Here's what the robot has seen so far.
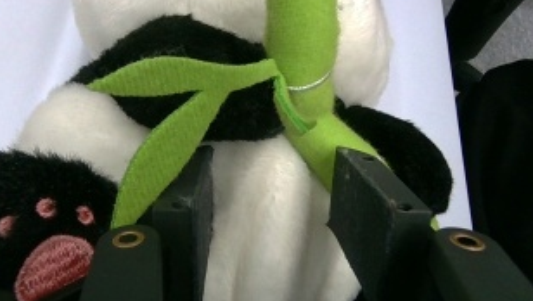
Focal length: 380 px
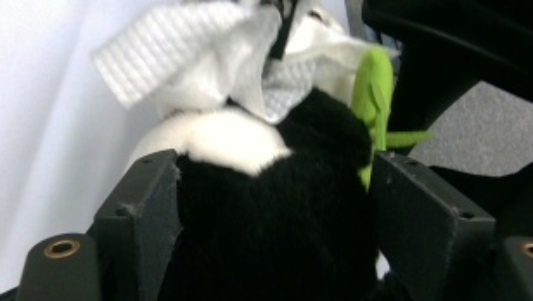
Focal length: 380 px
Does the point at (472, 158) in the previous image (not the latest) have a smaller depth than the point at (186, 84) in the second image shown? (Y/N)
N
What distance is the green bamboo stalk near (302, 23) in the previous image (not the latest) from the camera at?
86 millimetres
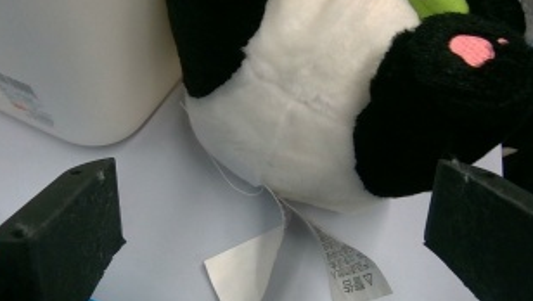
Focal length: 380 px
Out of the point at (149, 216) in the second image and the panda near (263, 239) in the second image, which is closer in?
The point at (149, 216) in the second image
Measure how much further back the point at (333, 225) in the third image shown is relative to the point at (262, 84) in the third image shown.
62 millimetres
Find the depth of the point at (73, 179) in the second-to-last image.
239 millimetres
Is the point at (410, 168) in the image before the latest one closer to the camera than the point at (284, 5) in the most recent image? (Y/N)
Y
